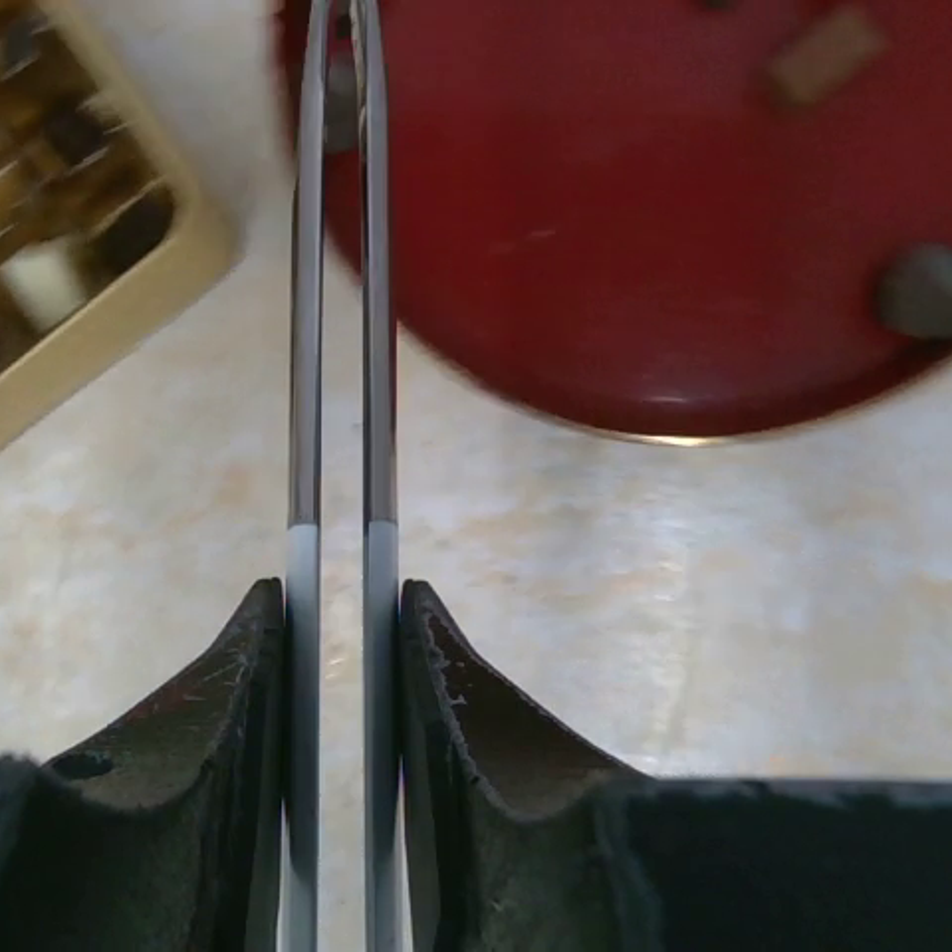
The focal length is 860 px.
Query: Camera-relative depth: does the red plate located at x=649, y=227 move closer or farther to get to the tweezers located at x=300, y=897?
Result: Closer
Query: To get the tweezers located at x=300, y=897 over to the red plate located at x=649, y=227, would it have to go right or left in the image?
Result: Right
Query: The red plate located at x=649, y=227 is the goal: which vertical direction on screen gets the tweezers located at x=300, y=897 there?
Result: Up
